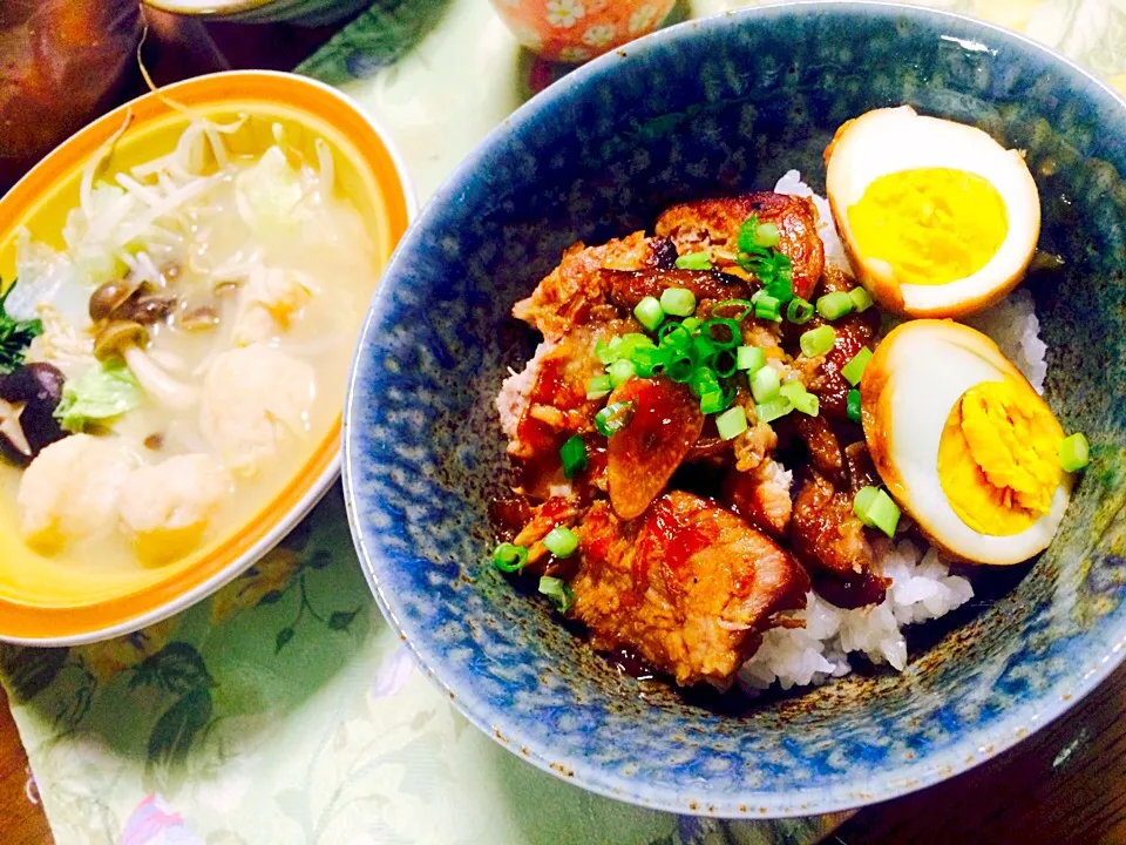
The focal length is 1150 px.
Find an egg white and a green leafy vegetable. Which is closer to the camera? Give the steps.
Egg white: pixel (920, 426), depth ≈ 23.2 cm
Green leafy vegetable: pixel (97, 396), depth ≈ 35.6 cm
Comparison: 23.2 < 35.6
Closer: egg white
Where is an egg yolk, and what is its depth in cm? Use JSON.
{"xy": [930, 224], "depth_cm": 25.0}
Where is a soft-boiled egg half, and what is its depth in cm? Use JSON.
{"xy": [964, 441], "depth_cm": 23.4}
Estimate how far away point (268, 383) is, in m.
0.33
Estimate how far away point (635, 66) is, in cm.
26.1
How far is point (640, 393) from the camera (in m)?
0.24
